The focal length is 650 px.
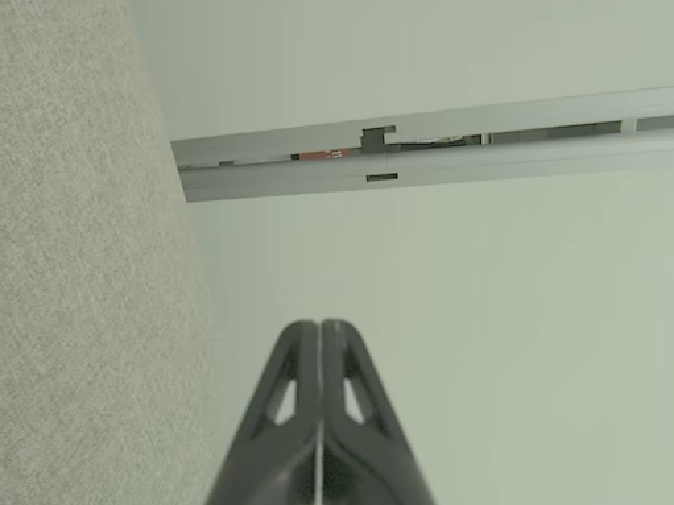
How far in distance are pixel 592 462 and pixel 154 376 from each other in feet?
2.509

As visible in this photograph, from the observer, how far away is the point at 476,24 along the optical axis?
2.091ft

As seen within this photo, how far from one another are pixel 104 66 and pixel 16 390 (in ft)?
0.560

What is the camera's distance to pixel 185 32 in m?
0.650

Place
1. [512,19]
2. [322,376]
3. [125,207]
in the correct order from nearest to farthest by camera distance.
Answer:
1. [322,376]
2. [125,207]
3. [512,19]

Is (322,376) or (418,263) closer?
(322,376)

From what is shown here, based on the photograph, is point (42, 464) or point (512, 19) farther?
point (512, 19)

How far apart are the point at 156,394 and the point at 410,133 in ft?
1.490

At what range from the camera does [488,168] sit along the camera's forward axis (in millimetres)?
710

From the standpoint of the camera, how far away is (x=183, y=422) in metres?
0.353

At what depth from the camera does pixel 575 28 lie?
639mm

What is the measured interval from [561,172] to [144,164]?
50.1 centimetres

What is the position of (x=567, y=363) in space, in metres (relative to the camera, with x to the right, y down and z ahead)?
(0.294, 0.142, 0.824)

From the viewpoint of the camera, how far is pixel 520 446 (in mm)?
893

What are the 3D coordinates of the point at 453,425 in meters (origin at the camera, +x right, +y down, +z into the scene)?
(0.161, 0.240, 0.882)

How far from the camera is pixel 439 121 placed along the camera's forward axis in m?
0.685

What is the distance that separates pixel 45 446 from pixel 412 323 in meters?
0.620

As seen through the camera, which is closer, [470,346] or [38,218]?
[38,218]

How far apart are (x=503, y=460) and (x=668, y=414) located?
0.733 ft

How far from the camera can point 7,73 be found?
227mm

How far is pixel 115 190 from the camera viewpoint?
0.995ft

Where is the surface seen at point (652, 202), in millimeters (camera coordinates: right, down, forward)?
(342, -54, 720)

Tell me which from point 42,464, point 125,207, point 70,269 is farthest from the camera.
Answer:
point 125,207
